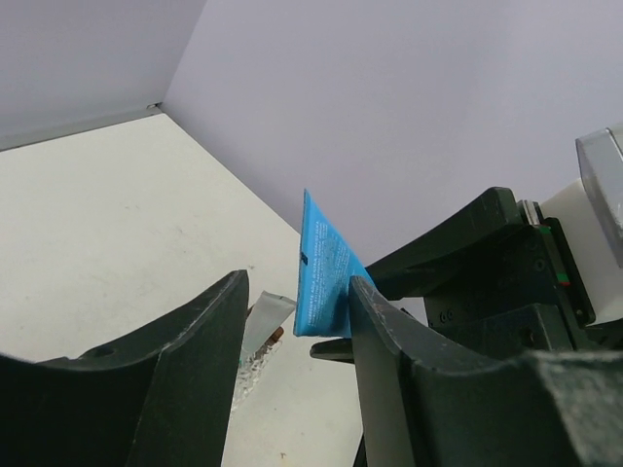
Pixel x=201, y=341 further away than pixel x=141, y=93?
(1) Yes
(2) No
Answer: (2)
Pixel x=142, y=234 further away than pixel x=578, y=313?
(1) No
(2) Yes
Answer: (2)
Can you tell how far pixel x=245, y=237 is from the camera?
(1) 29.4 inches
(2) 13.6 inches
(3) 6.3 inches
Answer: (1)
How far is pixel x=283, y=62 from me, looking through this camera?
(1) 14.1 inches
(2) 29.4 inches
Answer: (2)
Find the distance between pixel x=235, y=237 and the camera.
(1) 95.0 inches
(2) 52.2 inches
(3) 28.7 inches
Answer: (3)
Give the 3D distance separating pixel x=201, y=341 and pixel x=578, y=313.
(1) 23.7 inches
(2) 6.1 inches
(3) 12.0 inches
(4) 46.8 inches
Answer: (2)
